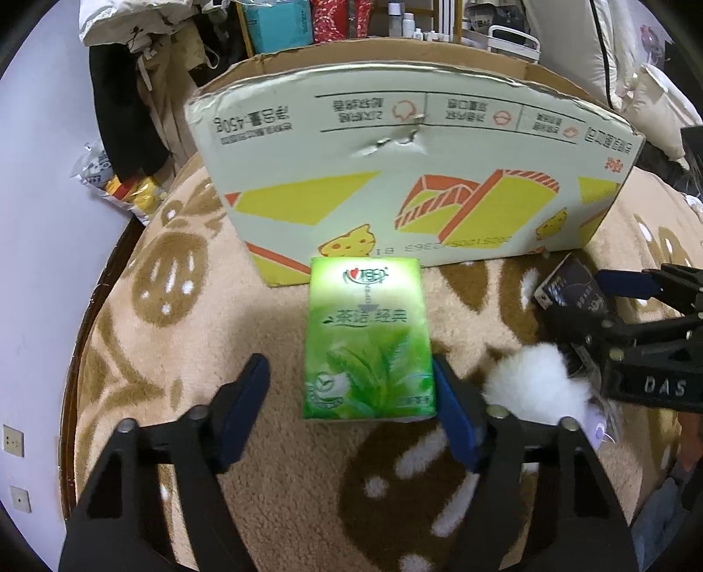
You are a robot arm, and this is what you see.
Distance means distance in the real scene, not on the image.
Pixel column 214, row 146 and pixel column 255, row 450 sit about 14 centimetres from each other.
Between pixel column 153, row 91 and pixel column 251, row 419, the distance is 90 centimetres.
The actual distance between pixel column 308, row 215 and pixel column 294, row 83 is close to 6 centimetres.
